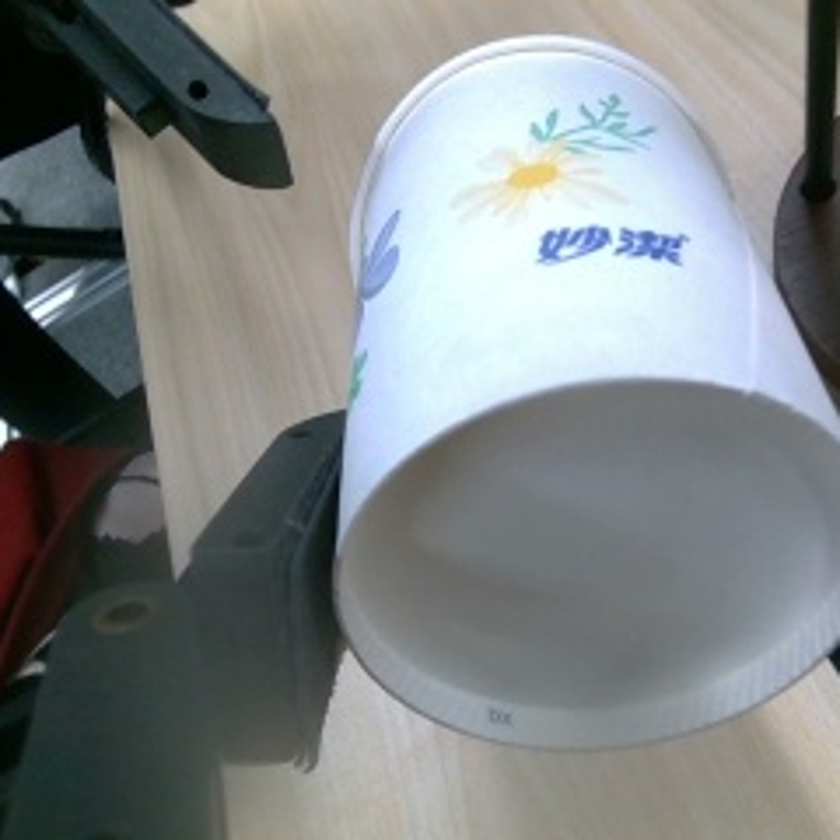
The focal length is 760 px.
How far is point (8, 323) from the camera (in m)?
0.420
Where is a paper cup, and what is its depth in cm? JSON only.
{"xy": [586, 404], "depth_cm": 5.4}
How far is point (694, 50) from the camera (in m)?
0.235
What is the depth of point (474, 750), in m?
0.172
